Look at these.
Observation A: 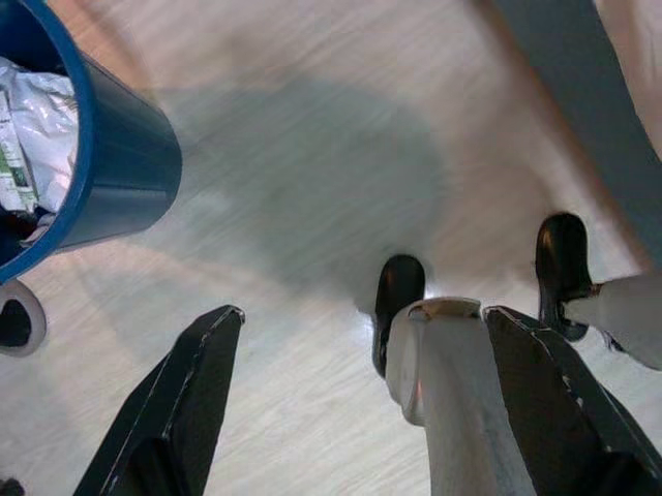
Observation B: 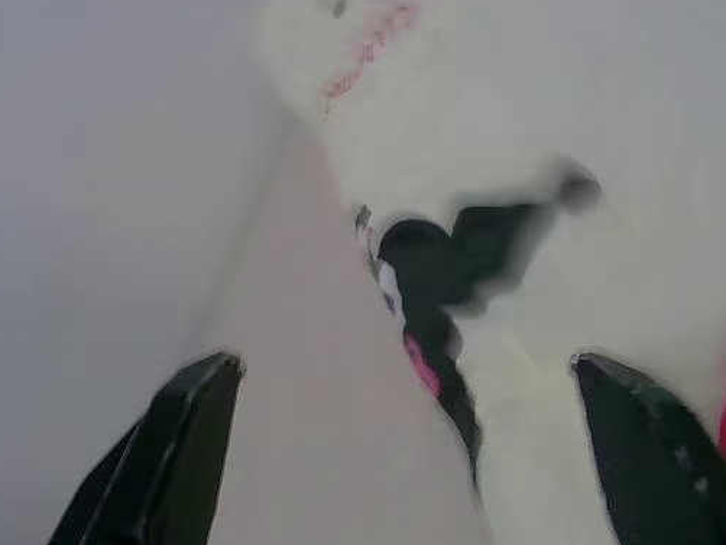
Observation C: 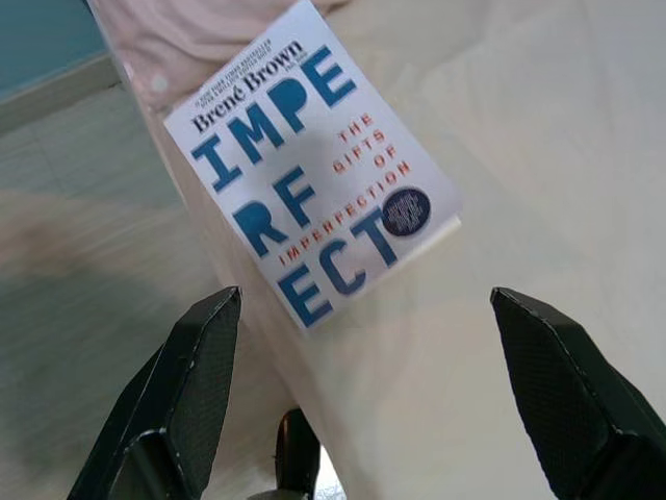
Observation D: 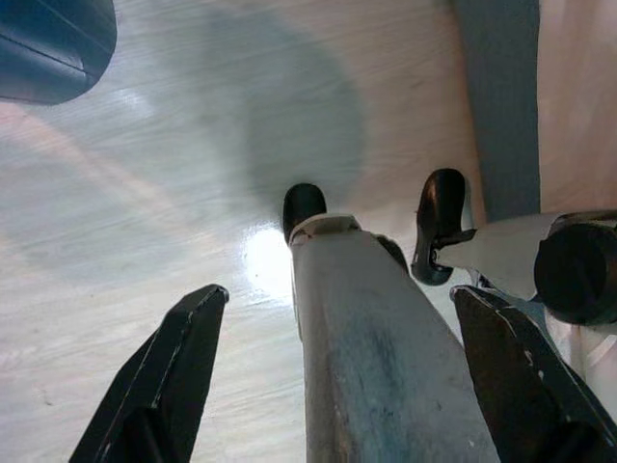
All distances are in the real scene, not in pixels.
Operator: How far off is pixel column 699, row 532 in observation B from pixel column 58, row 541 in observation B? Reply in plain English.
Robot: The 3D distance between pixel column 58, row 541 in observation B and pixel column 699, row 532 in observation B comes to 75 millimeters.
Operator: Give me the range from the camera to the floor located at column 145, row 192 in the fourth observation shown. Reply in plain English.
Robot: The camera's distance to the floor located at column 145, row 192 in the fourth observation shown comes out to 586 millimeters.
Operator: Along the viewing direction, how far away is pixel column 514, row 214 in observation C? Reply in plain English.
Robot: Looking through the camera, pixel column 514, row 214 in observation C is about 263 millimeters away.
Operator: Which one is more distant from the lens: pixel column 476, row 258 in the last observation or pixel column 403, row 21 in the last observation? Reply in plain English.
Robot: From the camera's viewpoint, the farther of pixel column 476, row 258 in the last observation and pixel column 403, row 21 in the last observation is pixel column 403, row 21 in the last observation.
